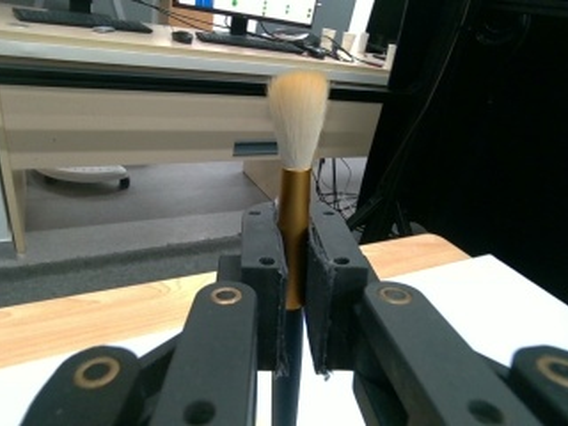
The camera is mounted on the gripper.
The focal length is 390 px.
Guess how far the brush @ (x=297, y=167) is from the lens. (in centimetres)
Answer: 9.3 cm
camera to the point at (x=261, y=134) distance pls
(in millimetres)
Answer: 1534 mm
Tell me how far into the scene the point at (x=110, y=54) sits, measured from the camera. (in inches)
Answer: 41.7 in
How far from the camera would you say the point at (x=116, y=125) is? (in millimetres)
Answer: 1235 mm
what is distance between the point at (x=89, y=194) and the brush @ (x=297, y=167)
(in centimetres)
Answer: 180.4 cm
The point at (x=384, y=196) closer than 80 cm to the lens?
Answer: No
